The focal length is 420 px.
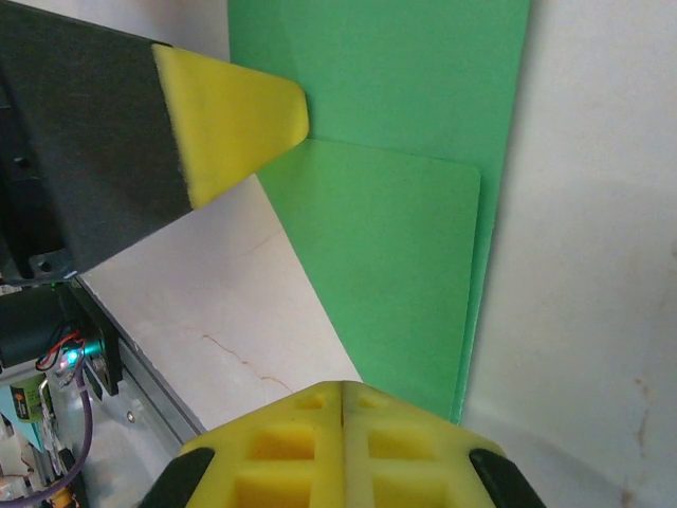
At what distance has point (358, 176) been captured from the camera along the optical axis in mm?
108

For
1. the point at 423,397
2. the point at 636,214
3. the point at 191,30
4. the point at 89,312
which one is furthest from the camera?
the point at 89,312

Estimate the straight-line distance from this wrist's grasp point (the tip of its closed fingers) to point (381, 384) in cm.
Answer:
3.0

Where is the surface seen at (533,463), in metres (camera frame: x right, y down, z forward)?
(0.044, 0.046, 0.091)

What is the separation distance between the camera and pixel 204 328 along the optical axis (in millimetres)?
201

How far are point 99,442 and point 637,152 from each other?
590 millimetres

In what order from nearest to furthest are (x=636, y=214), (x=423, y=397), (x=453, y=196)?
(x=636, y=214) < (x=453, y=196) < (x=423, y=397)

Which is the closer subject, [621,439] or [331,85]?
[621,439]

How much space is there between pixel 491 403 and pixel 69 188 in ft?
0.351

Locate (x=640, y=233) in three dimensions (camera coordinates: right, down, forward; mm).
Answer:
(50, -3, 68)

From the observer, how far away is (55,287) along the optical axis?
0.371 m

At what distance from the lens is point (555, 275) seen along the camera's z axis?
0.260 feet

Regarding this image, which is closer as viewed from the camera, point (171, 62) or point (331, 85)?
point (171, 62)

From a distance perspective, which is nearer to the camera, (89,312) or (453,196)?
(453,196)

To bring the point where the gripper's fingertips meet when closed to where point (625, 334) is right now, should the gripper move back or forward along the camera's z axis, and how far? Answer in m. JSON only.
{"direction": "back", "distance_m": 0.021}

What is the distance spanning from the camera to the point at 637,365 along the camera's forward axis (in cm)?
7.3

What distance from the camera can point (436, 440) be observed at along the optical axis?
0.220 ft

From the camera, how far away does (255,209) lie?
0.478 ft

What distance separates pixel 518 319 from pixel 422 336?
2.6 cm

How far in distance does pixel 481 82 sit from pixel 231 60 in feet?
0.292

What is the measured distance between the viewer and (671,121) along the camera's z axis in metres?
0.062

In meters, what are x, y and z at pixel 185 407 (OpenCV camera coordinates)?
(-0.090, 0.092, 0.248)

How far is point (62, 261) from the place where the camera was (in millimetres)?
105

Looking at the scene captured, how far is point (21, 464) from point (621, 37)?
144.9cm

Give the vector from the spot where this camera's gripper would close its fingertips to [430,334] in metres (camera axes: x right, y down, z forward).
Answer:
(0.022, -0.014, 0.009)

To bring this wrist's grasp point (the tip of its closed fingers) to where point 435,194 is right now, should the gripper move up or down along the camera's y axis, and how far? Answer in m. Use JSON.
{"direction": "up", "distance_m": 0.047}

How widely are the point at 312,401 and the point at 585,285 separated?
0.056 m
